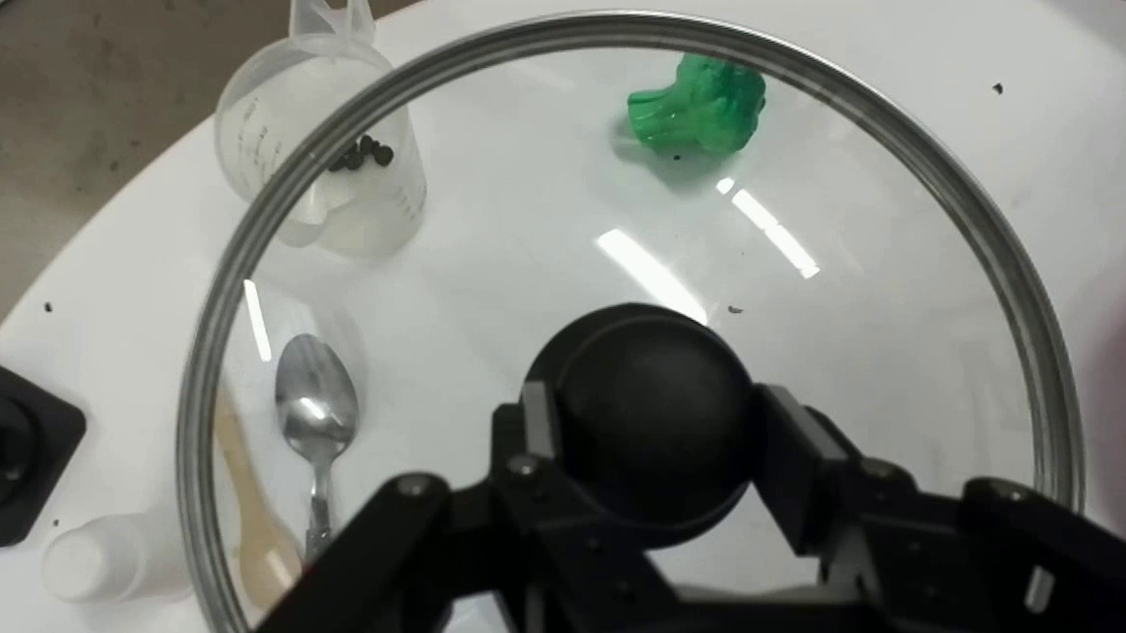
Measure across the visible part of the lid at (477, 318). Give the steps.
True size: about 24.3 cm
Edges: (186, 367), (1010, 229)
Apparent size = sqrt((1010 - 186)^2 + (367 - 229)^2) = 835 px
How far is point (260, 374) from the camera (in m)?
0.372
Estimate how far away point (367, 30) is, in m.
0.345
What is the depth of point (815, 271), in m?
0.353
